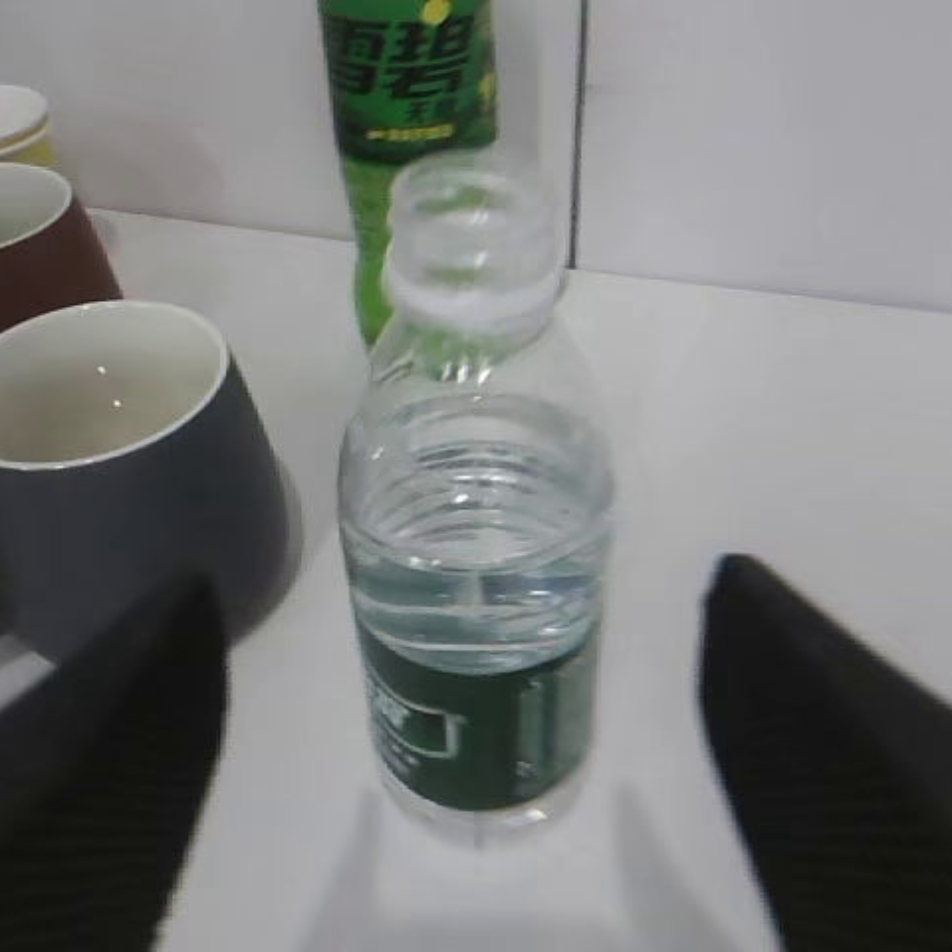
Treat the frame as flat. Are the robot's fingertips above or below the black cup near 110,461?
below

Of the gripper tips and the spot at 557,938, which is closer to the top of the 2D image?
the gripper tips

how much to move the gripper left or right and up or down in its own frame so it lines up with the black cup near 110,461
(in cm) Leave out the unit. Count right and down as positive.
(-8.0, 2.4)

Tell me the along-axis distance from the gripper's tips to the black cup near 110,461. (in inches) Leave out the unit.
4.1

